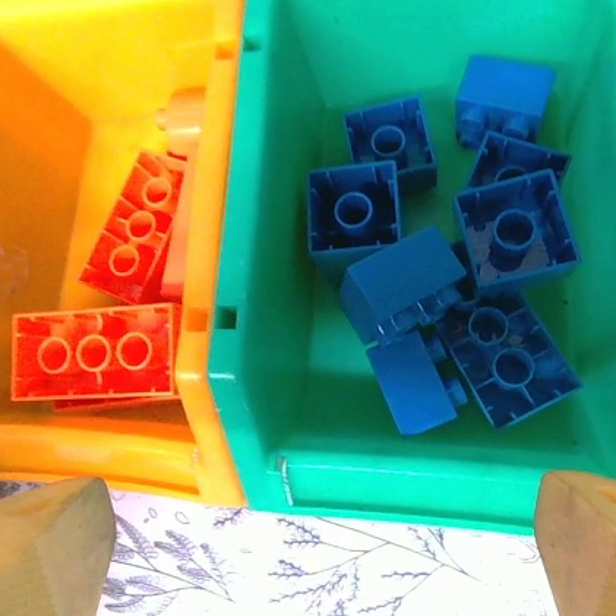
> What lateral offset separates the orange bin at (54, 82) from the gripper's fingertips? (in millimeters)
113 mm left, approximately.
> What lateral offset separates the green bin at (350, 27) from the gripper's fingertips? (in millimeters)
12 mm right, approximately.
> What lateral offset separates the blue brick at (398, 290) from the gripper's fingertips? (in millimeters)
23 mm right, approximately.
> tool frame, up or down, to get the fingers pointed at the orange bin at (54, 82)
Shift up.
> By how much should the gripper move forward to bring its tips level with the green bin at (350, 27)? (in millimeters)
151 mm along the approach axis.
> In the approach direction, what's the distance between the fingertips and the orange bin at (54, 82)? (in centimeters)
19 cm.
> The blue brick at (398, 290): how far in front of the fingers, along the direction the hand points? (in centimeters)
Approximately 8 cm.
